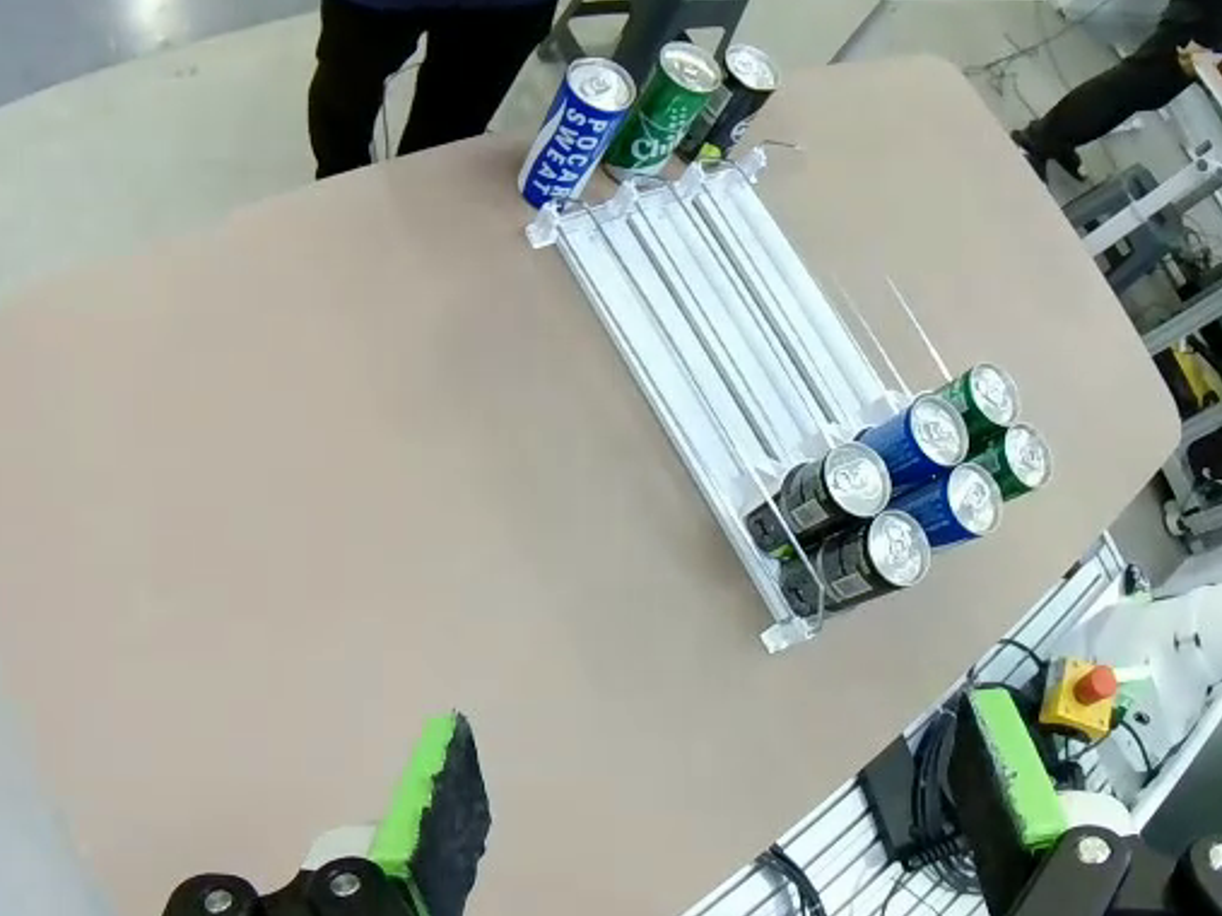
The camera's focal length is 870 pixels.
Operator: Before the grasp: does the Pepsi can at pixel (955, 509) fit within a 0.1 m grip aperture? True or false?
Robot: true
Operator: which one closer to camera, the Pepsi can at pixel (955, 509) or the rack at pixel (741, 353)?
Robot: the Pepsi can
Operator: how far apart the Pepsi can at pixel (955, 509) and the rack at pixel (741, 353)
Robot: about 23 cm
